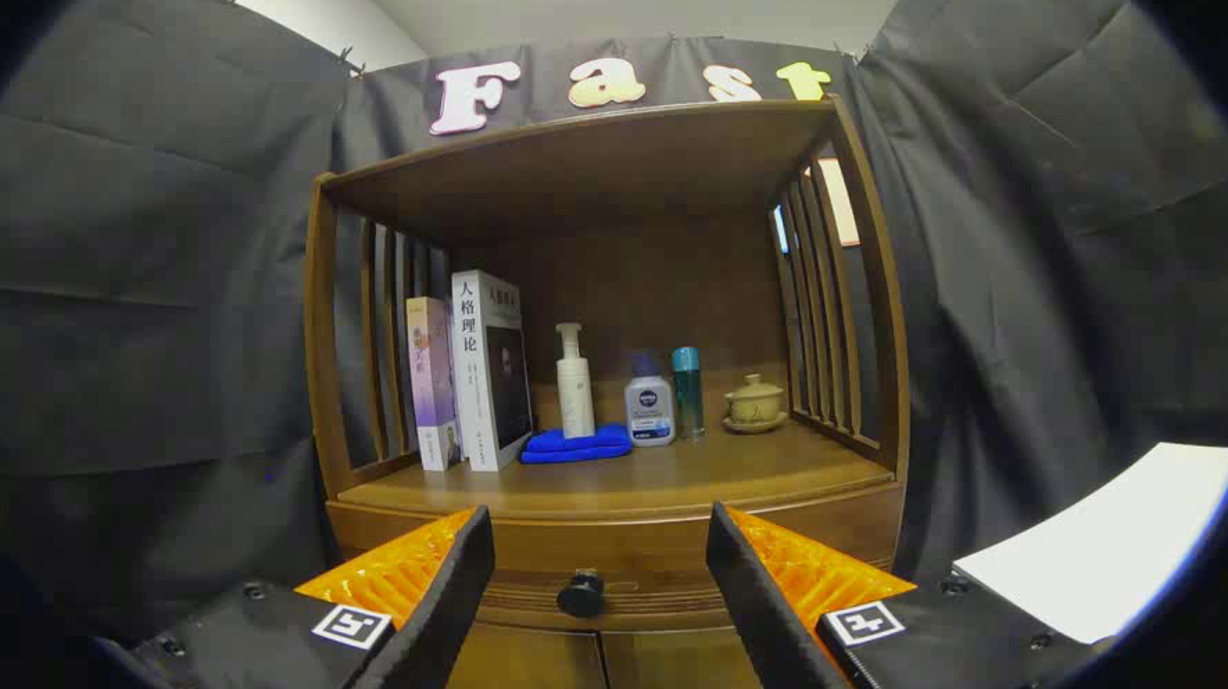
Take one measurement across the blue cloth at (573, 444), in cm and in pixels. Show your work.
Real size ≈ 13.4 cm
Edges: (524, 449), (629, 439)
Apparent size = √((629 - 524)² + (449 - 439)²) = 105 px
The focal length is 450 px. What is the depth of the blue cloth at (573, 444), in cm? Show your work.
Depth = focal length × real size / apparent size = 450 × 13.4 / 105 = 57.4 cm
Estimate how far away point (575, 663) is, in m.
0.330
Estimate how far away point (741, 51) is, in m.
1.336
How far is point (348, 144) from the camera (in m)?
1.145
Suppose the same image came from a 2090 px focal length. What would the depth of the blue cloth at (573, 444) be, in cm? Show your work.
Depth = focal length × real size / apparent size = 2090 × 13.4 / 105 = 266.7 cm
